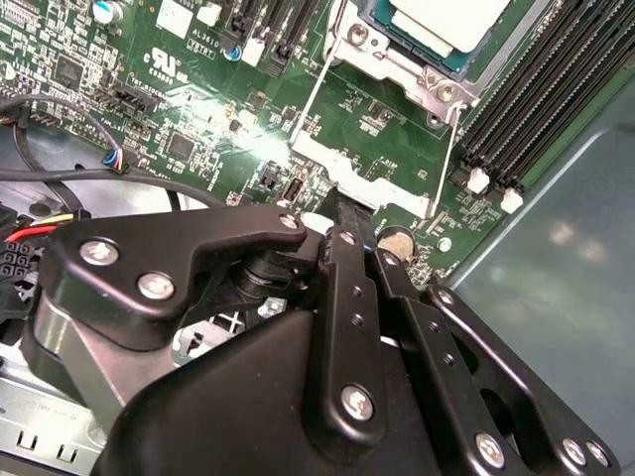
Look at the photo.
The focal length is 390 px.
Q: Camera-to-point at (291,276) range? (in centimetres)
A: 11.5 centimetres.
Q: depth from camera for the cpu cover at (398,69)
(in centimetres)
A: 16.7 centimetres.
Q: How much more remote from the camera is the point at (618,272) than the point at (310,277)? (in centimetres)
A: 6.7 centimetres.
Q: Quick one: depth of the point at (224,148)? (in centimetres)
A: 19.5 centimetres.
